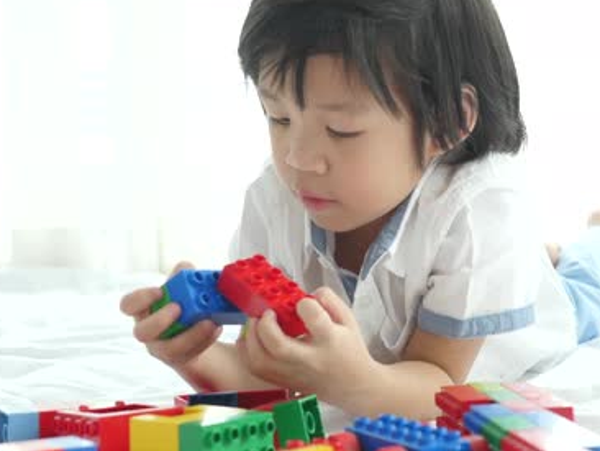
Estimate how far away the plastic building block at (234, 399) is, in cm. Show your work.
Edge pixels: (174, 403), (294, 398)
Actual size ≈ 9.8 cm
Size in pixels = √((294 − 174)² + (403 − 398)²) = 120 px
Focal length ≈ 1170 px
Depth = focal length × actual size ÷ size in pixels = 1170 × 9.8 ÷ 120 = 95.5 cm
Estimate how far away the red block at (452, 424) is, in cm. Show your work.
Edge pixels: (435, 420), (469, 432)
Actual size ≈ 2.7 cm
Size in pixels = √((469 − 435)² + (432 − 420)²) = 36 px
Depth = focal length × actual size ÷ size in pixels = 1170 × 2.7 ÷ 36 = 87.8 cm
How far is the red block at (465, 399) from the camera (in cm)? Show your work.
Edge pixels: (438, 408), (491, 398)
Actual size ≈ 4.0 cm
Size in pixels = √((491 − 438)² + (408 − 398)²) = 54 px
Depth = focal length × actual size ÷ size in pixels = 1170 × 4.0 ÷ 54 = 86.7 cm
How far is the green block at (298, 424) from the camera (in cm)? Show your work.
Edge pixels: (275, 427), (321, 417)
Actual size ≈ 3.5 cm
Size in pixels = √((321 − 275)² + (427 − 417)²) = 47 px
Depth = focal length × actual size ÷ size in pixels = 1170 × 3.5 ÷ 47 = 87.1 cm
